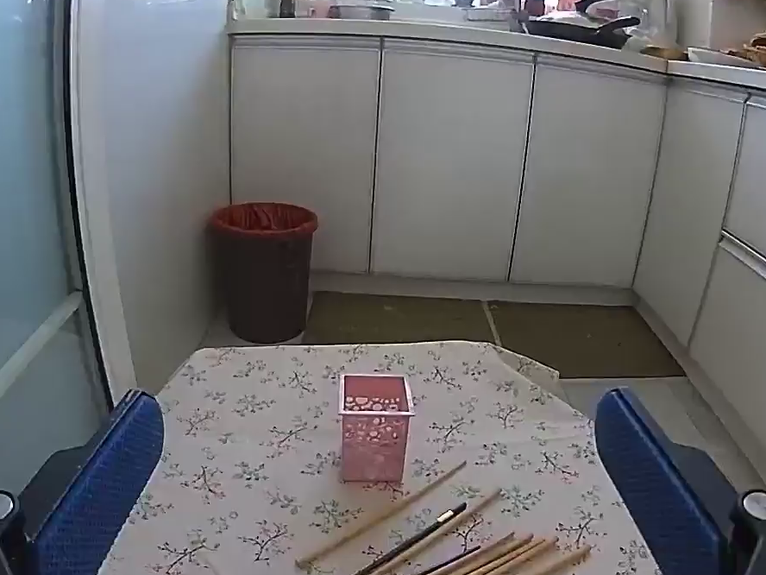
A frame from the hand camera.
**Question:** width of the pink basket?
a: 0.245 meters b: 0.129 meters c: 0.068 meters
**Answer:** c

**Question:** what is distance of the tan chopstick located at (385, 514) to the camera
a: 0.338 meters b: 0.503 meters
**Answer:** b

**Question:** what depth is the pink basket at
a: 0.580 meters b: 1.039 meters
**Answer:** a

